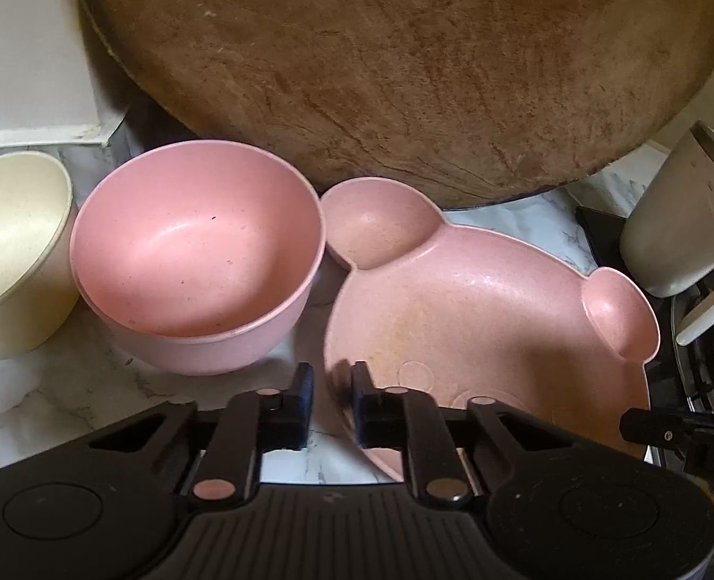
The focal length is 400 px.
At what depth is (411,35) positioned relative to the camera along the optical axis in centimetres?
15.5

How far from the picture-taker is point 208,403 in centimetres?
17.1

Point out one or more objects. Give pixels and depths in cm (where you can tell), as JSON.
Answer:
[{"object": "pink bowl", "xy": [198, 258], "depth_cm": 20.6}, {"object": "white box", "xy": [1, 41]}, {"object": "large round wooden board", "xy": [416, 57], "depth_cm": 16.6}, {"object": "pink bear-shaped plate", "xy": [485, 317], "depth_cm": 22.6}]

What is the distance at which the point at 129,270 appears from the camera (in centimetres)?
18.3

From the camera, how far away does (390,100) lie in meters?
0.188

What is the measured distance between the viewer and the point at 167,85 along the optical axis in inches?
6.08

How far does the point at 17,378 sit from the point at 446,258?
9.87 inches

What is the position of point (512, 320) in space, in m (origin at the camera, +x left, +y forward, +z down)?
(-0.094, 0.227, 0.018)

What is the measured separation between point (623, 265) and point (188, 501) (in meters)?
0.354

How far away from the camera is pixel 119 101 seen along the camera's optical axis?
0.184 metres

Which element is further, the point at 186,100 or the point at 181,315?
the point at 181,315

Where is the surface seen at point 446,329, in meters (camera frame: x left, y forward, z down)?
(-0.050, 0.218, 0.022)

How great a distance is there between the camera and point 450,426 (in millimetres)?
97

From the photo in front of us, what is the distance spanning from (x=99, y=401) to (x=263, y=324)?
0.102 m

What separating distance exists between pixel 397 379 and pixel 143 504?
150 millimetres

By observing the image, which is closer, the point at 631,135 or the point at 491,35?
the point at 491,35

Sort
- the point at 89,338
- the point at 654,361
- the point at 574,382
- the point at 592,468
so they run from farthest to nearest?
the point at 654,361, the point at 574,382, the point at 89,338, the point at 592,468

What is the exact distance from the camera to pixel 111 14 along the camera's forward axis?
0.113 m
